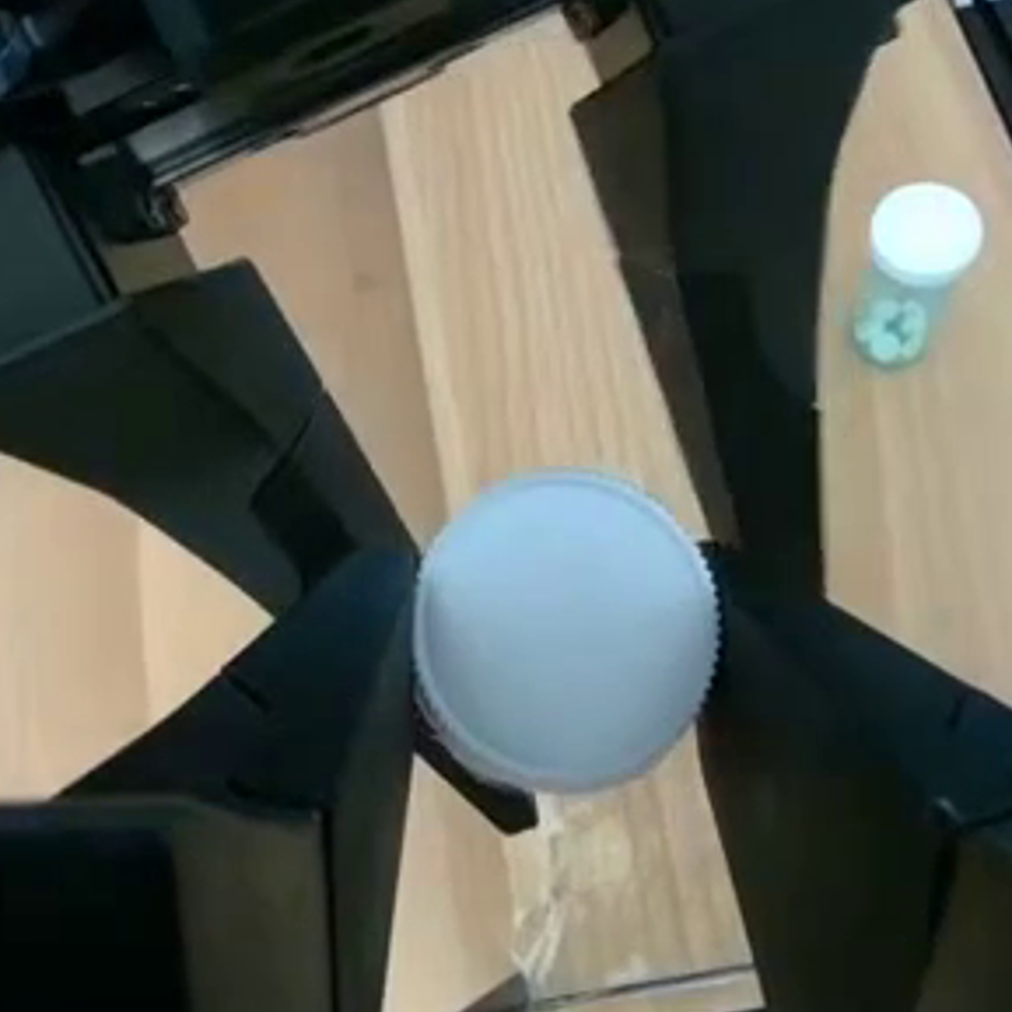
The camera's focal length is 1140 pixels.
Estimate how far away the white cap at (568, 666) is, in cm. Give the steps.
Real span ~ 2.7 cm
Opposite edges: (556, 475), (576, 793)
Span in pixels = sqrt((576 - 556)**2 + (793 - 475)**2) = 319 px
Depth = focal length * real span / span in pixels = 1140 * 2.7 / 319 = 9.6 cm
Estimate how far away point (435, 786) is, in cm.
35.8
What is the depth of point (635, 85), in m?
0.11
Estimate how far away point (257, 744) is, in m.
0.07
